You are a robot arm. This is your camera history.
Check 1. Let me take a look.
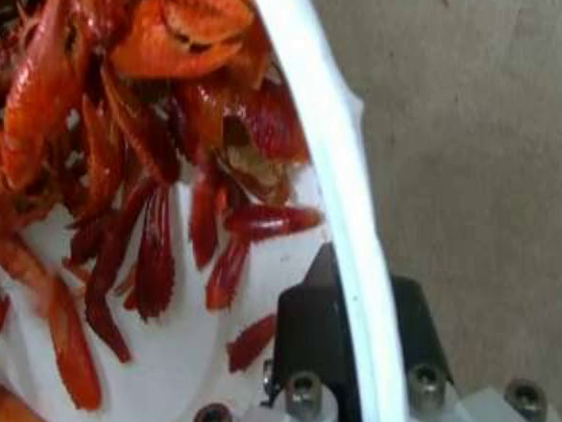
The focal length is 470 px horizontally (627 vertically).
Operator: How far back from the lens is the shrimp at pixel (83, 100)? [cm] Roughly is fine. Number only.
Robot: 16
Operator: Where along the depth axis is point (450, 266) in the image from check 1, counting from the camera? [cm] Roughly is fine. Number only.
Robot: 72
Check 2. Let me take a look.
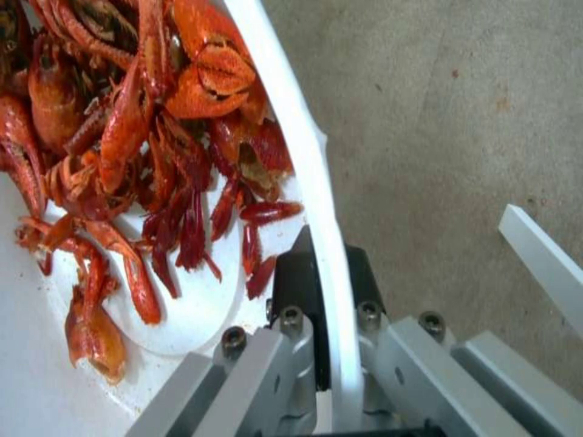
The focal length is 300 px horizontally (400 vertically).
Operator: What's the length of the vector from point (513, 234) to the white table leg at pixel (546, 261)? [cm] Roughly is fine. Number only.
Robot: 12
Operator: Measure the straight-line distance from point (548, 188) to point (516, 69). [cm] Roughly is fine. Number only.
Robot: 21
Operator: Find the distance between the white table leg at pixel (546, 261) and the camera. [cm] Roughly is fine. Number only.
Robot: 49
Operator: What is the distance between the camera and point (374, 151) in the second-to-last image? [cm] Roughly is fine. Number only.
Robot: 71
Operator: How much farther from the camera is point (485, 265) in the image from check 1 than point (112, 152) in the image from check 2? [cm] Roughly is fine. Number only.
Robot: 56
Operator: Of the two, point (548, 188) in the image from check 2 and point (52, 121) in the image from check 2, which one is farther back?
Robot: point (548, 188) in the image from check 2
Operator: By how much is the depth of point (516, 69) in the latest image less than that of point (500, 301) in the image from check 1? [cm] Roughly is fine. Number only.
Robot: 11
